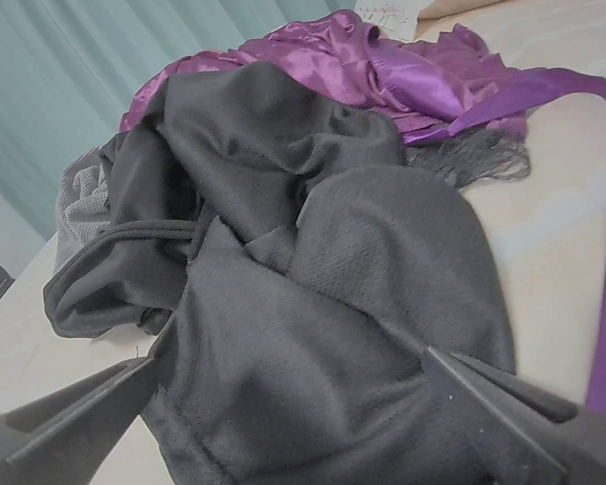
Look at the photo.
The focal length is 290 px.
The 3D distance between the spot at x=308, y=1 and the spot at x=481, y=40 comes to 47.5in.
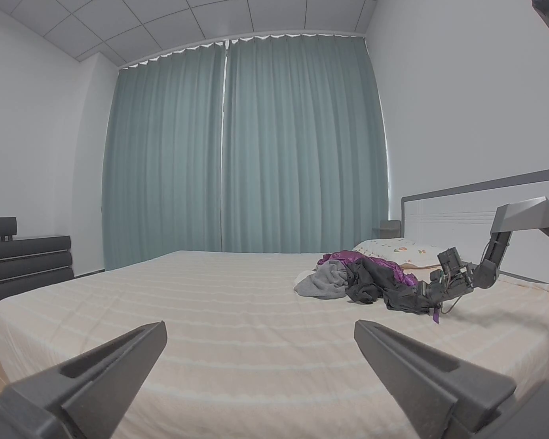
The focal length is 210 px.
The 3D distance between the spot at x=217, y=158 and the spot at x=197, y=112 comes to 23.9in.
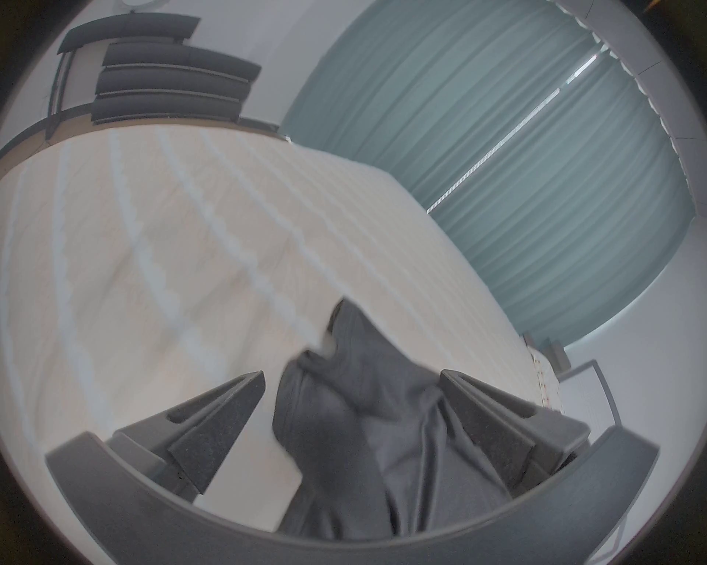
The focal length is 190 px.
The 3D distance between the spot at x=346, y=212 and the spot at x=195, y=277 comes to 11.2in.
